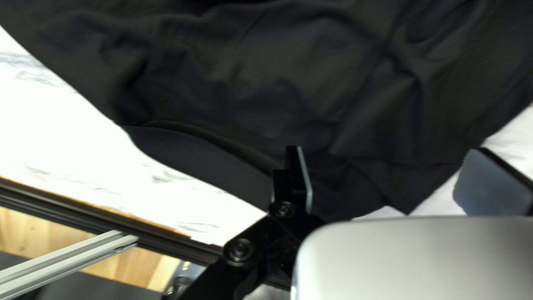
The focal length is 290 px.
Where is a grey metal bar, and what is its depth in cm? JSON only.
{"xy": [61, 263], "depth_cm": 26.4}
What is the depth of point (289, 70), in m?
0.188
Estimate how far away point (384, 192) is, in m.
0.227
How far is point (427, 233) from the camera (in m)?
0.073
